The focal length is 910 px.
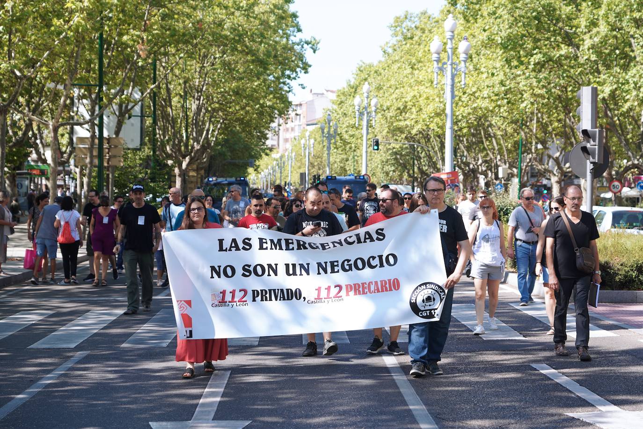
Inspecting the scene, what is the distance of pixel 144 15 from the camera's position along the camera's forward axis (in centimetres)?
2791

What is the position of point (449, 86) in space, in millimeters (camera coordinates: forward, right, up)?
(26734, 3740, 3726)

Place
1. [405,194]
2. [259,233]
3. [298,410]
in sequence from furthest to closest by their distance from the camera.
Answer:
[405,194] → [259,233] → [298,410]

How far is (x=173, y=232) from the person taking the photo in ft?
29.6

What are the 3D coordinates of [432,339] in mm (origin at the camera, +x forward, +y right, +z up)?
(8750, 1058, -1197)

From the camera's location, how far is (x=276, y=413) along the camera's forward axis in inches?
278

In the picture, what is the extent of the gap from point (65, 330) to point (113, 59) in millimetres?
19160

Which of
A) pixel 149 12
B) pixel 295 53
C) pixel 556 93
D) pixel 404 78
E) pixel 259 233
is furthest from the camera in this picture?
pixel 404 78

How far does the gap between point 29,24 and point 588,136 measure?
15.2 m

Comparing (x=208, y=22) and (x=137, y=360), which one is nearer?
(x=137, y=360)

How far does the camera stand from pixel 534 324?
1216cm

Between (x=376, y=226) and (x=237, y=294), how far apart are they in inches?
60.8

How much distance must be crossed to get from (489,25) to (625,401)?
29875 millimetres

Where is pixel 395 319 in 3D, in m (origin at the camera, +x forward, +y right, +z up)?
(8.85, 0.71, -1.01)

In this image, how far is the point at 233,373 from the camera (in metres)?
8.77

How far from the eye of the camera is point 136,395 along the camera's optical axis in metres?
7.77

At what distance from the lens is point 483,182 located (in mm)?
71125

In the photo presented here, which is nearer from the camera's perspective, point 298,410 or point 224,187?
point 298,410

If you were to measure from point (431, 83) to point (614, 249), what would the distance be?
3573cm

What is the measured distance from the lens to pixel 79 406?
7.34 metres

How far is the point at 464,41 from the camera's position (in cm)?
2722

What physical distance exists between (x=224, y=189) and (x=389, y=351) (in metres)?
29.3

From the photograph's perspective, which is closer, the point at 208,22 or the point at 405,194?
the point at 405,194
